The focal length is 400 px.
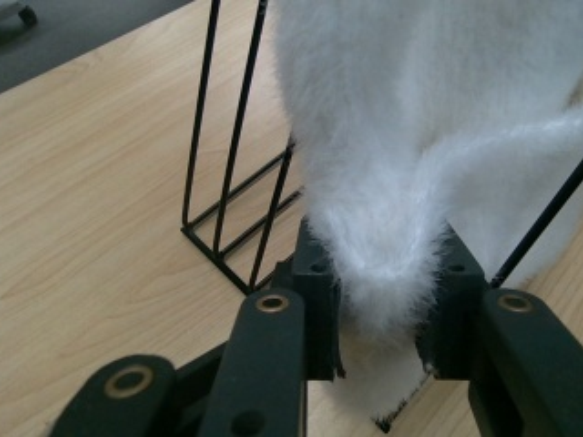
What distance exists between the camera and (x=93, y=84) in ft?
1.113

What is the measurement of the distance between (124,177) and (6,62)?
1.476 metres

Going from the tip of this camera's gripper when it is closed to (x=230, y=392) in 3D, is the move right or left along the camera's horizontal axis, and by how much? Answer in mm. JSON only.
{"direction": "left", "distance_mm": 29}

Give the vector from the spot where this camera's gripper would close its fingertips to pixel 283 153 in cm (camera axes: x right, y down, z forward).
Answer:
(-2.6, -5.1, 16.0)

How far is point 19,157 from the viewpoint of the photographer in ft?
0.976

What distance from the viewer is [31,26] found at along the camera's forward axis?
59.38 inches

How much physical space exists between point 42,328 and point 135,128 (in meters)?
0.152

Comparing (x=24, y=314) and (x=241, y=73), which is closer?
(x=24, y=314)

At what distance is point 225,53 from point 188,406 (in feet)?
1.102

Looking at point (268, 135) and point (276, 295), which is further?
point (268, 135)

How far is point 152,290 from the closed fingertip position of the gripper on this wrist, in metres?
0.157

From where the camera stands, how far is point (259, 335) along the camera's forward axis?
6.4 centimetres

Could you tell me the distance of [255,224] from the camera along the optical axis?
0.243 m

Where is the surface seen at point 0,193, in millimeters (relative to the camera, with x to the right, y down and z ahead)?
(-192, -16, 279)

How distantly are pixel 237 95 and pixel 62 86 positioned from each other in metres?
0.148

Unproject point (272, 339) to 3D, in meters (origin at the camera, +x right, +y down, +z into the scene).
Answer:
(-0.003, 0.019, 0.063)

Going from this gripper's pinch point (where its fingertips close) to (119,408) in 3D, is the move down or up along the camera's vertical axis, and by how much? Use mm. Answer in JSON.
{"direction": "down", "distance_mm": 19}

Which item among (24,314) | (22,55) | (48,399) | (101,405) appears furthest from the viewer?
(22,55)

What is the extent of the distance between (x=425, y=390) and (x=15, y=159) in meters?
0.309

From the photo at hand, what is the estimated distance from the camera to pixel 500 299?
6.8cm

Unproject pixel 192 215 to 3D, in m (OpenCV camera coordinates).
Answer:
(-0.061, -0.002, 0.254)

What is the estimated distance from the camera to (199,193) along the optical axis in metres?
0.264

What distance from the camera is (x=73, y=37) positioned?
1.452m

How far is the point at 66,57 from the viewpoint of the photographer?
4.563ft

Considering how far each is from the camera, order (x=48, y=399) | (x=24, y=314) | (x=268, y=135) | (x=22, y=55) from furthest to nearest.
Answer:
(x=22, y=55), (x=268, y=135), (x=24, y=314), (x=48, y=399)

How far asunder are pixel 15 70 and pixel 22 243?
1427 millimetres

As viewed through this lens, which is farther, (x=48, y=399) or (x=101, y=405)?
(x=48, y=399)
